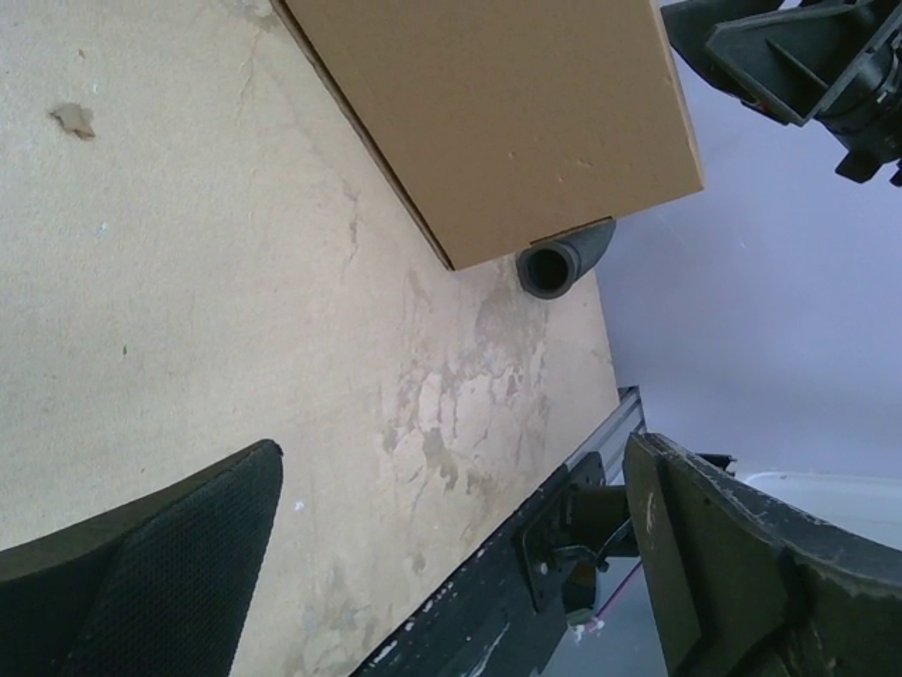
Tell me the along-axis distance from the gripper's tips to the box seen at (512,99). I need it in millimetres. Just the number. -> 269
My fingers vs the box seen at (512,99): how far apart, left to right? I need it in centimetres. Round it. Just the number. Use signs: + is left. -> -2
